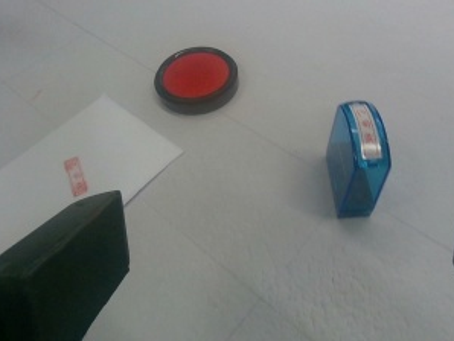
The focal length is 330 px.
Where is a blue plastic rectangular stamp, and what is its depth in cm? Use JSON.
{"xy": [358, 156], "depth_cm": 16.8}
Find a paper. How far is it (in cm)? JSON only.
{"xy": [104, 154], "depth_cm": 25.1}
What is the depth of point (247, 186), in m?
0.228
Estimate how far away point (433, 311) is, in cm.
18.0
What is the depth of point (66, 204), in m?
0.230
